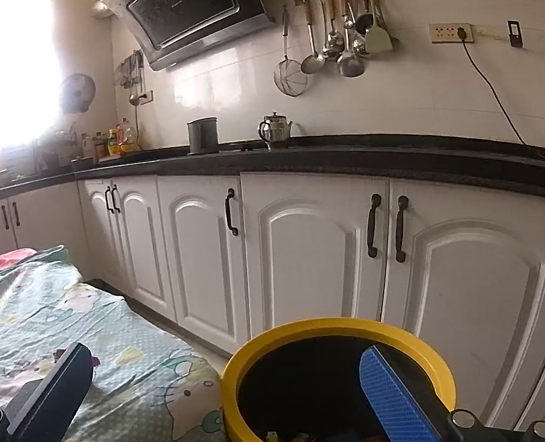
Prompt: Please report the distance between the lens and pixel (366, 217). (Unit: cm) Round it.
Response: 65 centimetres

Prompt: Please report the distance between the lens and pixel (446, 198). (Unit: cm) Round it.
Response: 54 centimetres

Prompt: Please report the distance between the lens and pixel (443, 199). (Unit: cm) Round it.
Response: 54 centimetres

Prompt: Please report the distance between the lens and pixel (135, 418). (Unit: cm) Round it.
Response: 22 centimetres

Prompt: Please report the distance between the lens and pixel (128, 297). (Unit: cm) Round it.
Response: 157 centimetres

